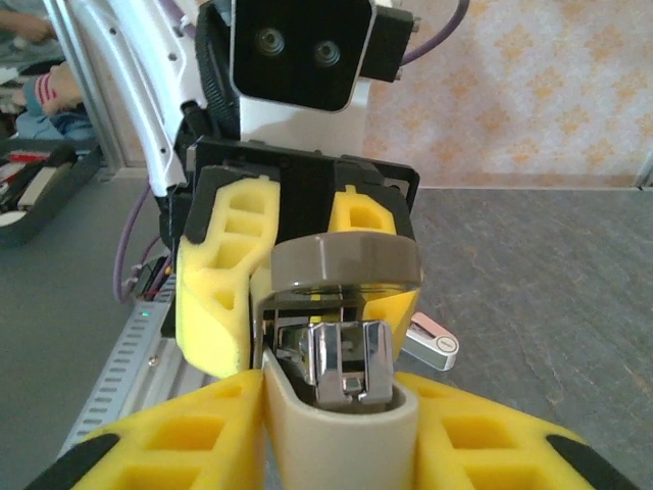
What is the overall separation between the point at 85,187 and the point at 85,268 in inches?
9.00

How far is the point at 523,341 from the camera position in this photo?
1.461 feet

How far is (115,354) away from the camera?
1.407 feet

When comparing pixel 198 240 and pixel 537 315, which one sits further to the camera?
pixel 537 315

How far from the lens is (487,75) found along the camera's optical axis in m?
0.659

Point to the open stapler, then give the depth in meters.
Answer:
[342,413], 0.062 meters

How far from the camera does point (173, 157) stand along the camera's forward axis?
0.387 m

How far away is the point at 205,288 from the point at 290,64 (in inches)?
3.14

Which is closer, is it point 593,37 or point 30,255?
point 30,255

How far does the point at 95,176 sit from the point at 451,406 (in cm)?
79.3

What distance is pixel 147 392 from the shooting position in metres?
0.395

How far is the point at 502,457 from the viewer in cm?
5.8

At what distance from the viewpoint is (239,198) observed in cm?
12.7

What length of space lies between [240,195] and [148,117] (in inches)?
12.09

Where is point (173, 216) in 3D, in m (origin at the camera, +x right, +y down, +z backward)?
(-0.068, -0.011, -0.173)

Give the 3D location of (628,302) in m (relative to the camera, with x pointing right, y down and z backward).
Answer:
(0.370, 0.076, -0.491)

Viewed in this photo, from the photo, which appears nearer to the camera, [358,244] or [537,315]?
[358,244]

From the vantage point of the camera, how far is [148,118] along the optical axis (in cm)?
37.8
